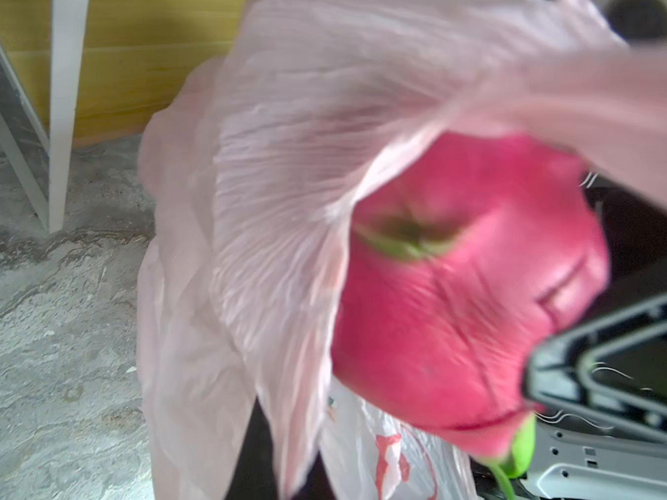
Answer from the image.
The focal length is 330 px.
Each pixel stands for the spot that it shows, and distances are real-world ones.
[INFO] distance between point 15,143 and point 110,353: 21.5 cm
[INFO] closer to camera (point 101,123 vs point 38,218): point 101,123
[INFO] further back: point 110,353 or point 276,429: point 110,353
